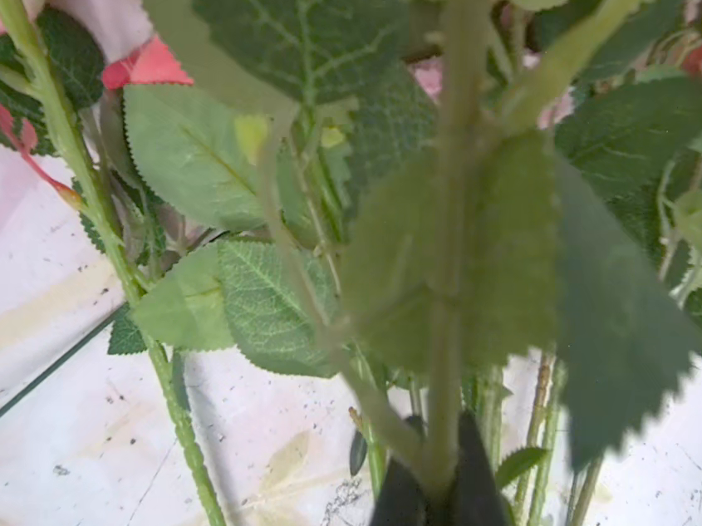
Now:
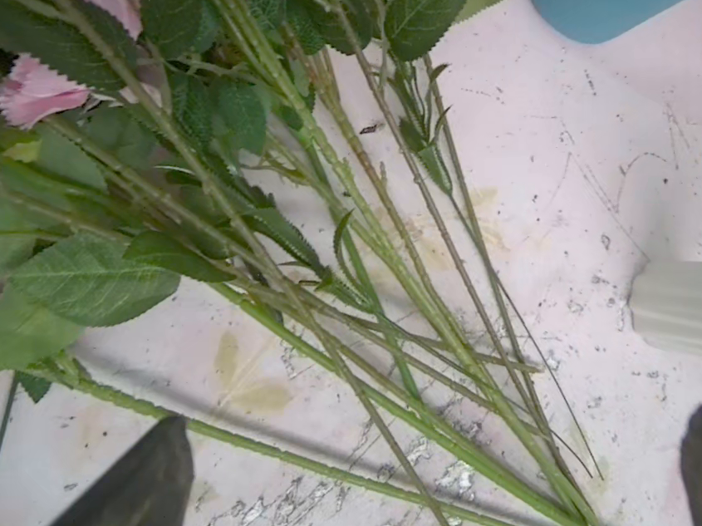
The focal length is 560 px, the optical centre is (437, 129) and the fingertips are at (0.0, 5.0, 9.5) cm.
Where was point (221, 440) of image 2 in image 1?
out of view
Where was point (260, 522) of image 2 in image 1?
out of view
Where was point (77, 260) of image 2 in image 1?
[287, 277]
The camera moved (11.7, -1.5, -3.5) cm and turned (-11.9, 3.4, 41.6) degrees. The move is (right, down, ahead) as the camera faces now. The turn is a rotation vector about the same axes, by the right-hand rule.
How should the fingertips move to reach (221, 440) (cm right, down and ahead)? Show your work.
Match in image 1: out of view, so can't triangulate
Depth ~ 27.3 cm
Right of the camera ~ -10.5 cm
Down from the camera ~ 14.2 cm
Offset = (right, down, depth) - fingertips = (-10.5, 14.2, 27.3) - (0.0, 5.0, 9.5) = (-10.5, 9.2, 17.8) cm
Would closing now pinch that exact spot? no
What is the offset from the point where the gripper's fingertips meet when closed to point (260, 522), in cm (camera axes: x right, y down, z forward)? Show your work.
Match in image 1: out of view, so can't triangulate
Depth ~ 28.5 cm
Right of the camera ~ -9.0 cm
Down from the camera ~ 18.8 cm
Offset = (right, down, depth) - fingertips = (-9.0, 18.8, 28.5) - (0.0, 5.0, 9.5) = (-9.0, 13.8, 19.0) cm
Would closing now pinch that exact spot? no
